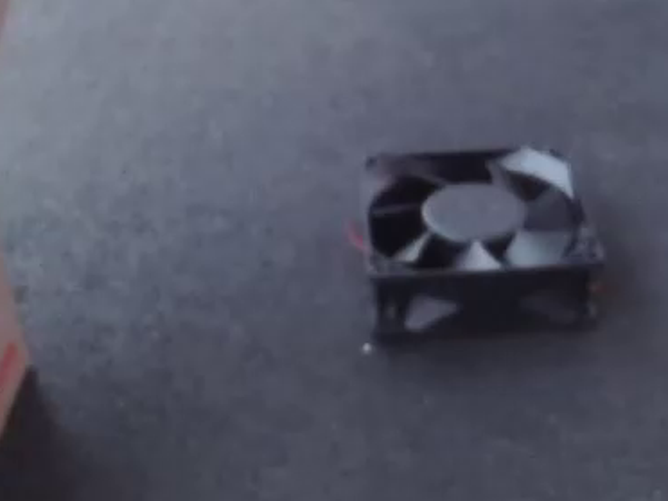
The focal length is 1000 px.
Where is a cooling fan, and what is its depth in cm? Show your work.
Pixel: (482, 236)
Edge pixels: (365, 249), (592, 231)
Apparent size = sqrt((592 - 365)^2 + (249 - 231)^2) = 228 px
Physical size: about 9.2 cm
Depth = focal length * physical size / apparent size = 1000 * 9.2 / 228 = 40.4 cm
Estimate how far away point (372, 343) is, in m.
0.386
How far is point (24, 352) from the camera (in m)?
0.371
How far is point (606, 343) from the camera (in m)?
0.375
